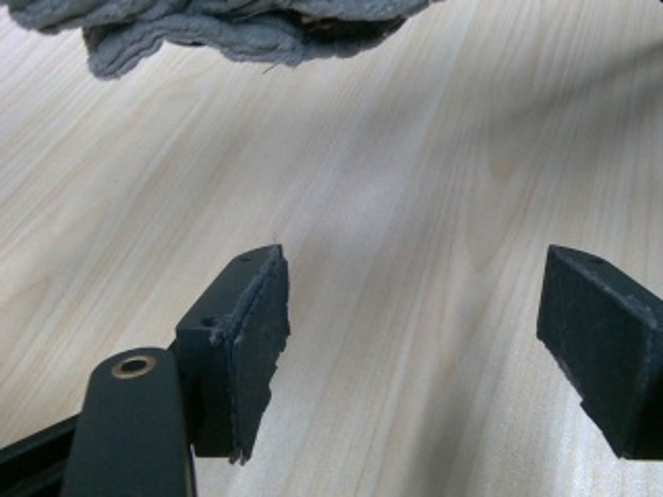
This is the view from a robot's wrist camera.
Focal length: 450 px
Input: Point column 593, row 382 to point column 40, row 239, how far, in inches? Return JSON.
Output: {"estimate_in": 9}
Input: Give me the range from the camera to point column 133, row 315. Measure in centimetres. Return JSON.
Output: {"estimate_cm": 19}
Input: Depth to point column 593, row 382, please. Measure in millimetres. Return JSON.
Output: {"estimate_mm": 81}
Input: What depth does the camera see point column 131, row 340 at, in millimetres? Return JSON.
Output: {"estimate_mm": 180}
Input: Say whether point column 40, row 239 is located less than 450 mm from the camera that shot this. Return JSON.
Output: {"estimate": true}
